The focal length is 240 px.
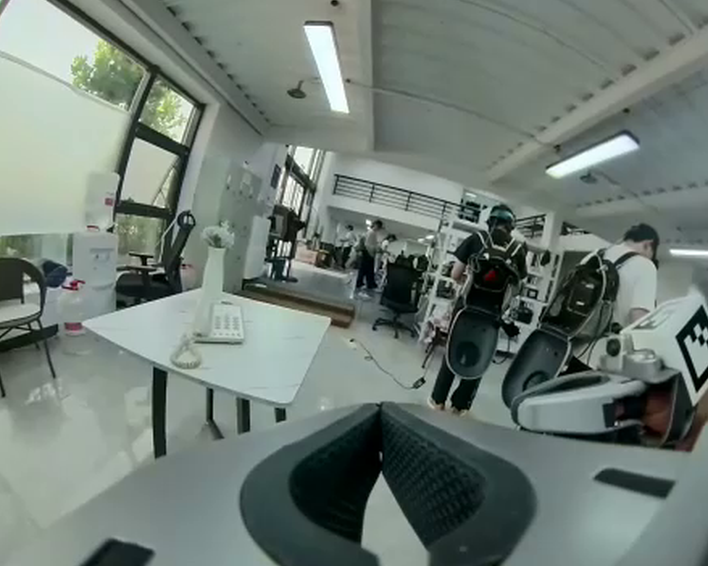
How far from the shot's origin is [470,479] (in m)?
0.058

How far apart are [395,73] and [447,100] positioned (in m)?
0.628

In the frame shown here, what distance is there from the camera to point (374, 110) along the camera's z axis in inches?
107.01

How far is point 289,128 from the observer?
378.1cm

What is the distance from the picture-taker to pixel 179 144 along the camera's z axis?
2.551m

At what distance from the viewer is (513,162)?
8.767 feet

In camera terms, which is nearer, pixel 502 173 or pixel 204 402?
pixel 204 402

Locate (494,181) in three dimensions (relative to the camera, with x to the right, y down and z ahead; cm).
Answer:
(223.5, -168.0, 339.8)

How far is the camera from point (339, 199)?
4.697 metres

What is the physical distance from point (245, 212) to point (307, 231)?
1619mm

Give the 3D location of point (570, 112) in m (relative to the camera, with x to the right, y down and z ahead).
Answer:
(1.994, -1.674, 1.509)

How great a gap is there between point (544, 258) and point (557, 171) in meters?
1.538

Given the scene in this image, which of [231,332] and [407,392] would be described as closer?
[231,332]

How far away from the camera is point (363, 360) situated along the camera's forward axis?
2.458m

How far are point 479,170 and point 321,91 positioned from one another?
2.706 metres

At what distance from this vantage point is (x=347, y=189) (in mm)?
4645

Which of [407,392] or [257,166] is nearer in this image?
[407,392]

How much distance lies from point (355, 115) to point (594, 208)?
420.1 centimetres

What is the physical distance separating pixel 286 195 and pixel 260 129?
4.575 feet

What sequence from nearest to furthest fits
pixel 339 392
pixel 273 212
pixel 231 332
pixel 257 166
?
pixel 231 332 < pixel 339 392 < pixel 257 166 < pixel 273 212

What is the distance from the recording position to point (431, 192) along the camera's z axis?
14.622ft

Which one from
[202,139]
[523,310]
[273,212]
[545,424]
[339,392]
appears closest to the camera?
[545,424]

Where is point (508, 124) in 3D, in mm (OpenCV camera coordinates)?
(1696, -1818, 2147)
